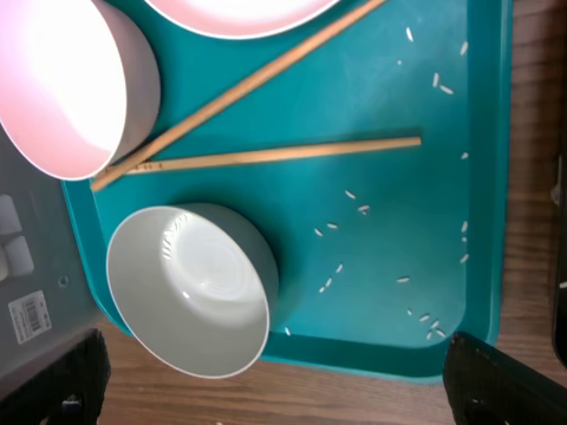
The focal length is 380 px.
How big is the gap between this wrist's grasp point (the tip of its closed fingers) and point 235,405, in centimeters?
26.7

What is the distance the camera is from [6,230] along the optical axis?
0.864ft

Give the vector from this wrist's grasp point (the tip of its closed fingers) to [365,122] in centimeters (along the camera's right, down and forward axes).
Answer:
(4.8, -8.4, 11.7)

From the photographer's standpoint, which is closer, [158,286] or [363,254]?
[363,254]

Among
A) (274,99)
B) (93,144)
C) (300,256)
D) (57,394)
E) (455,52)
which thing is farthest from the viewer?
(93,144)

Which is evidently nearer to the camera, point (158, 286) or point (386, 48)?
point (386, 48)

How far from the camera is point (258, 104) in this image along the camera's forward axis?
231mm

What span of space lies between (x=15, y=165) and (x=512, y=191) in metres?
0.32

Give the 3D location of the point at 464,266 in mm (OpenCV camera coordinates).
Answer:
(102, 30, 217)

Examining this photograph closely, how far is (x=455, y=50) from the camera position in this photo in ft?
0.61

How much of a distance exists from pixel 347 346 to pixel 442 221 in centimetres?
10.5

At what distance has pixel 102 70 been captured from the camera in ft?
0.86

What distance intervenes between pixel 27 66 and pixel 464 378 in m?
0.30

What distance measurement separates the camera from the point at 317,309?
26.1cm

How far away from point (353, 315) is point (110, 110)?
0.725ft

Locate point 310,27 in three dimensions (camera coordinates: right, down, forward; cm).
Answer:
(1.4, -10.0, 20.6)

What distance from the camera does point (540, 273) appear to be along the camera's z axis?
20.7cm

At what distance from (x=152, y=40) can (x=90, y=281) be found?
0.652ft

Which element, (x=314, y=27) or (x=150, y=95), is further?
(x=150, y=95)

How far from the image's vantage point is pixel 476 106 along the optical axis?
189 millimetres

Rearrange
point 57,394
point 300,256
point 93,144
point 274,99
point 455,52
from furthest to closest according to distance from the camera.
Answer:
point 93,144, point 300,256, point 274,99, point 455,52, point 57,394

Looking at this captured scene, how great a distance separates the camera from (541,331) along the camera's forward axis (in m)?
0.22

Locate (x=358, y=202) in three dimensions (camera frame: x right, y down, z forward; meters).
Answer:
(0.044, -0.006, 0.227)

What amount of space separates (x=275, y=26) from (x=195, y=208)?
0.368ft

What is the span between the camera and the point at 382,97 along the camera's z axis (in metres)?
0.20

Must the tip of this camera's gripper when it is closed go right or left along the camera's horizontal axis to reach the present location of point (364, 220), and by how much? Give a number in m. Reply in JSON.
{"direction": "right", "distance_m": 0.050}

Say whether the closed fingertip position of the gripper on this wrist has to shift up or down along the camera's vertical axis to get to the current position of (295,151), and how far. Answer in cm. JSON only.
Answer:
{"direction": "up", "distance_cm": 7.1}
